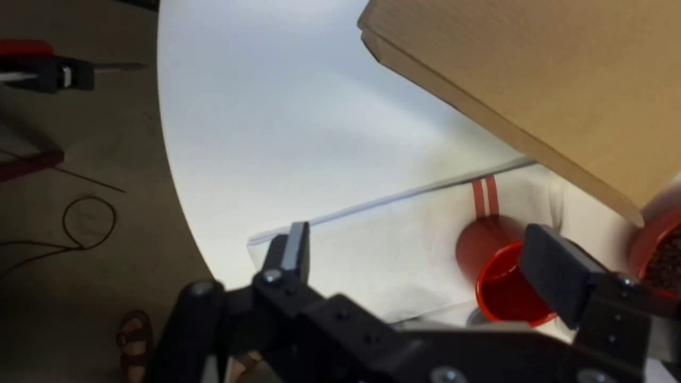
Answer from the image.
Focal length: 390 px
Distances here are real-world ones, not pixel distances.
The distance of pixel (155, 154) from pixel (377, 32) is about 113.6 centimetres.
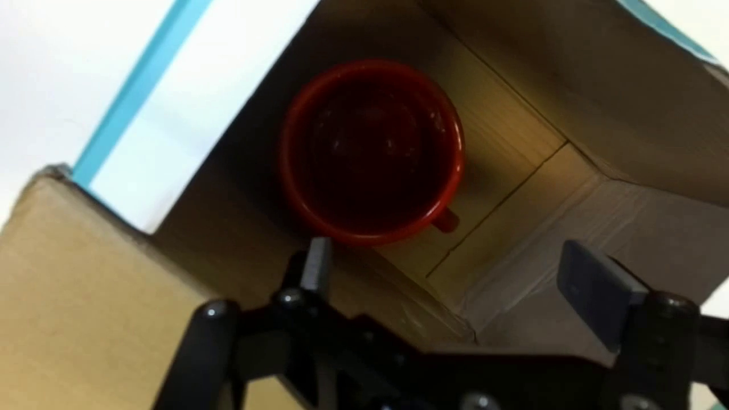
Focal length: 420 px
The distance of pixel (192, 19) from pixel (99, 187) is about 5.6 centimetres.
